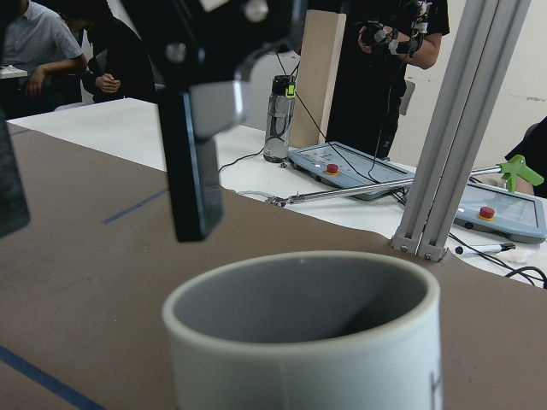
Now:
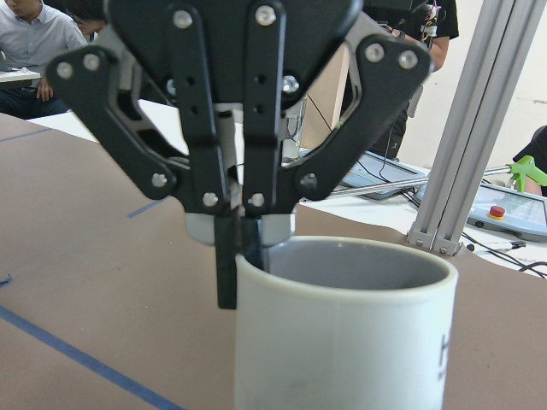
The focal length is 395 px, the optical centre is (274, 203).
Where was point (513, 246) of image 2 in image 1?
[502, 248]
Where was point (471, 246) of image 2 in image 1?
[459, 248]
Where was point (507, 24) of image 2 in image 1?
[492, 22]
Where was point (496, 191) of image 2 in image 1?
[486, 191]
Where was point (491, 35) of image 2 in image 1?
[476, 34]
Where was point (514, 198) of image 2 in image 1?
[504, 198]
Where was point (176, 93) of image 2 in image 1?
moved
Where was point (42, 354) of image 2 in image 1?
out of view
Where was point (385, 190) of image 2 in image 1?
[373, 191]
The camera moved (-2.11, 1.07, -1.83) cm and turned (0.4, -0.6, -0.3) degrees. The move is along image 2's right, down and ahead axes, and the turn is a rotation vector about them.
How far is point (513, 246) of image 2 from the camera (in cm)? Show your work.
Same point in image 1: (502, 248)
Lens distortion: small
Corrected for the turn = (502, 248) rotated by (-0.4, 0.6, 0.3) degrees = (507, 252)
Parallax in x = 507 − 513 = -6 px, too small to triangulate
Estimated depth ≈ 80.2 cm
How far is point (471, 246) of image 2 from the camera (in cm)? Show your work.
Same point in image 1: (459, 248)
Lens distortion: small
Corrected for the turn = (459, 248) rotated by (-0.4, 0.6, 0.3) degrees = (464, 252)
Parallax in x = 464 − 471 = -7 px, too small to triangulate
Estimated depth ≈ 77.5 cm
